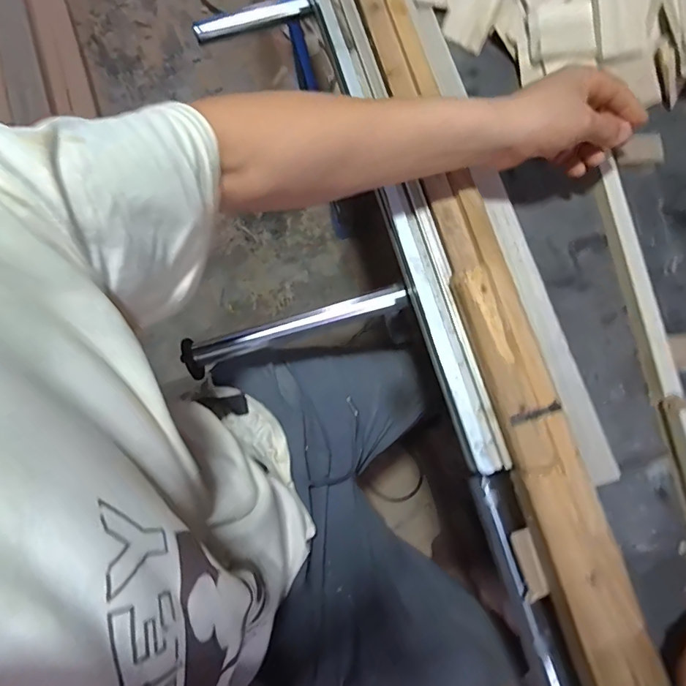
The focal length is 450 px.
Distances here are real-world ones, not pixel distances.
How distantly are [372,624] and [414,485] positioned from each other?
68.5cm

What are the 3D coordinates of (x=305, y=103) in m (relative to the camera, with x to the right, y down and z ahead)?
(-0.029, -0.181, 0.339)

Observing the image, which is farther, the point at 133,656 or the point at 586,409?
the point at 586,409

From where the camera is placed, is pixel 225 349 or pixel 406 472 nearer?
pixel 225 349

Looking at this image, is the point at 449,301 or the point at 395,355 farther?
the point at 395,355

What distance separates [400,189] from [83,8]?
5.974 ft

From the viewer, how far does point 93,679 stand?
6.52 inches

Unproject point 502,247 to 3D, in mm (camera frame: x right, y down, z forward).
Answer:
(163, -98, 458)

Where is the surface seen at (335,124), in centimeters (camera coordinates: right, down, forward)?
(-0.6, -16.7, 34.4)

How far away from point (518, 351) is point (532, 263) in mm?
112

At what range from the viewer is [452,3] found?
1.711 ft

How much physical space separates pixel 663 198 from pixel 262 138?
1.419ft

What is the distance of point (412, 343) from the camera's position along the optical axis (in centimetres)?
69.7

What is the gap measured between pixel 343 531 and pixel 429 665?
18.9 cm

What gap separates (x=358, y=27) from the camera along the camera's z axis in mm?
527

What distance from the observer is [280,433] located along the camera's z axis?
548 mm

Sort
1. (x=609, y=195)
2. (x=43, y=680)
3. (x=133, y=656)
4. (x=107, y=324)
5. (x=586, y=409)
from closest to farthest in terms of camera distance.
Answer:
(x=43, y=680) → (x=133, y=656) → (x=107, y=324) → (x=586, y=409) → (x=609, y=195)

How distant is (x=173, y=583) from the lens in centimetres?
21.3

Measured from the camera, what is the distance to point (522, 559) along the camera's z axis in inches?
17.10

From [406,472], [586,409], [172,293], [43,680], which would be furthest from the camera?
[406,472]

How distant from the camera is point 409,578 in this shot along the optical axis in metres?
0.59

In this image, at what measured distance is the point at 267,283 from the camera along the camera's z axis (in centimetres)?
132.3

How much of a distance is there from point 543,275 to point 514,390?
14.2 centimetres
